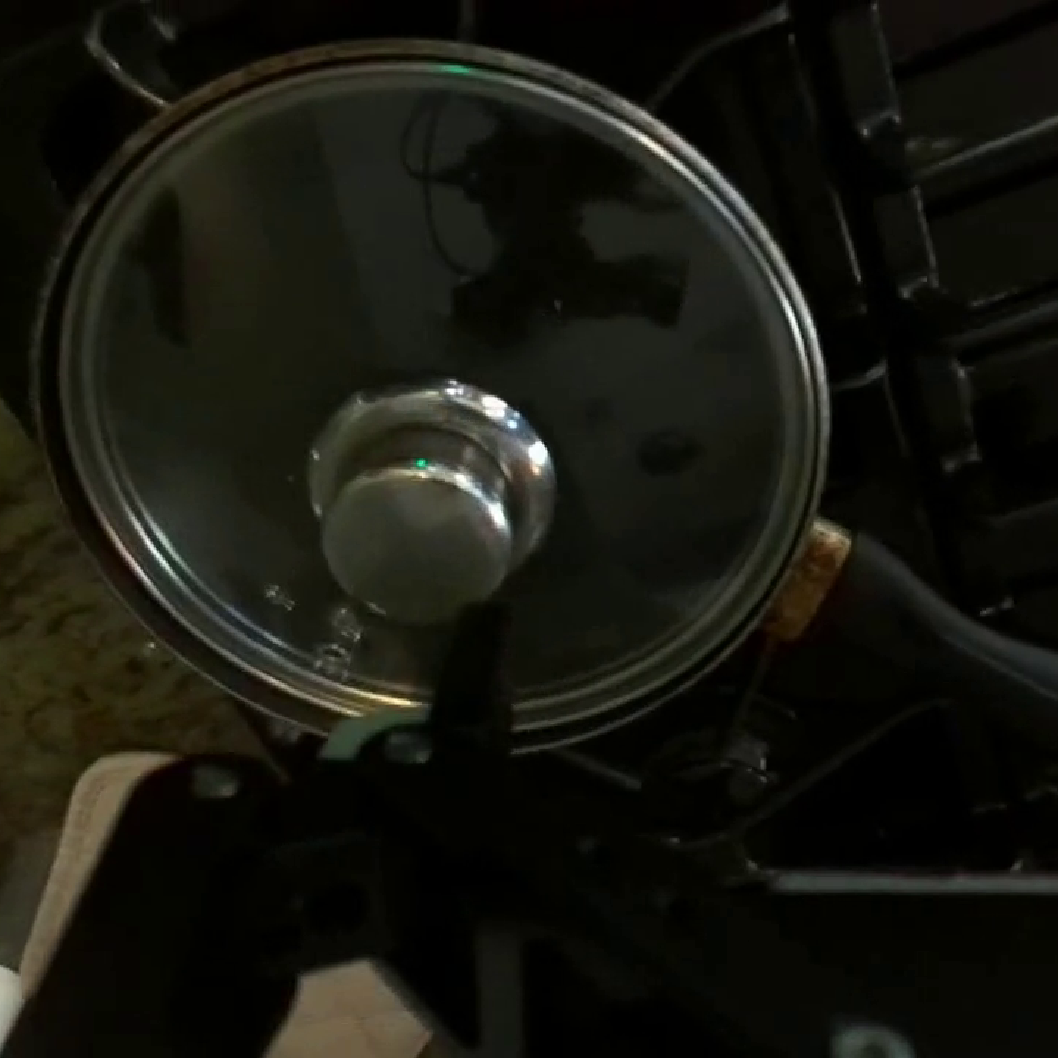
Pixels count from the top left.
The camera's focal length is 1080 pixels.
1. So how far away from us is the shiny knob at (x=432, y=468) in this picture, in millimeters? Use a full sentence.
The estimated depth of the shiny knob at (x=432, y=468) from the camera is 245 mm.
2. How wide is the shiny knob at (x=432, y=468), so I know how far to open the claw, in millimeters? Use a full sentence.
For the shiny knob at (x=432, y=468), the width is 56 mm.
